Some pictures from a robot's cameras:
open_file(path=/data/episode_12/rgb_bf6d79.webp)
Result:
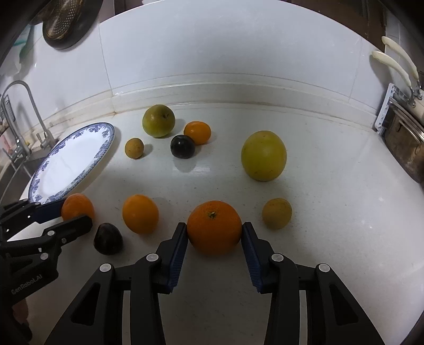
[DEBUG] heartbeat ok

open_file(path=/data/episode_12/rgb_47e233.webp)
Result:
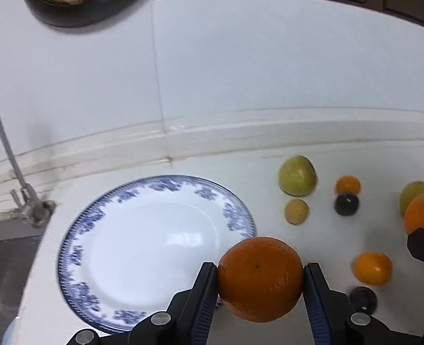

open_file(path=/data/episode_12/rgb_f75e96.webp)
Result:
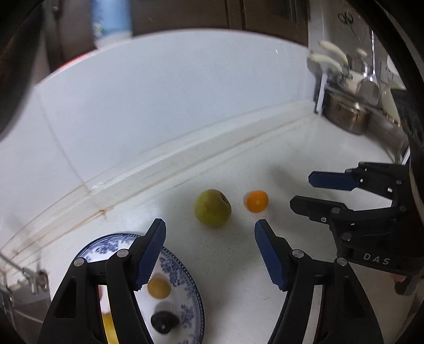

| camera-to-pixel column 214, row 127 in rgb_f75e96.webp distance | 307mm |
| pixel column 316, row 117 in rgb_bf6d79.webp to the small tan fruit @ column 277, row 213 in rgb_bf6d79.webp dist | 284mm |
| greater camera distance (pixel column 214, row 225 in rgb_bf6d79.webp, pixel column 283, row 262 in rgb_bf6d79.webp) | pixel column 214, row 225 in rgb_bf6d79.webp |
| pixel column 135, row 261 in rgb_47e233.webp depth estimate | 252mm |
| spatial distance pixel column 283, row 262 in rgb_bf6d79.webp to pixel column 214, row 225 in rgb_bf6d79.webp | 50mm |
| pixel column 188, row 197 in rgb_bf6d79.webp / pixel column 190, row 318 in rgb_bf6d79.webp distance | 111mm |
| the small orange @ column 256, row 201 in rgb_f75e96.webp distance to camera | 217mm |
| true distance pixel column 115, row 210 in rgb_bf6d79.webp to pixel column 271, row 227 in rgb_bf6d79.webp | 155mm |
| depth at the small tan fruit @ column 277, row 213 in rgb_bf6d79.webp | 123mm |
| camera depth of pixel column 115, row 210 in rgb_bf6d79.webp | 149mm |
